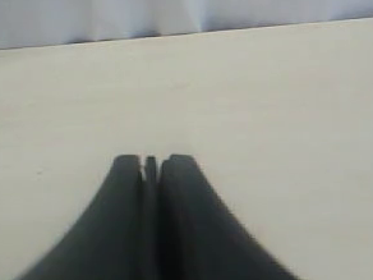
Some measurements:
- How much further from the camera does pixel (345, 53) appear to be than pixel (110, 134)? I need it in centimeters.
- 9.1 cm
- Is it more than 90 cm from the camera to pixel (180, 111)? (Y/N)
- N
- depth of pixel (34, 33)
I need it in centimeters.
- 69.0 cm
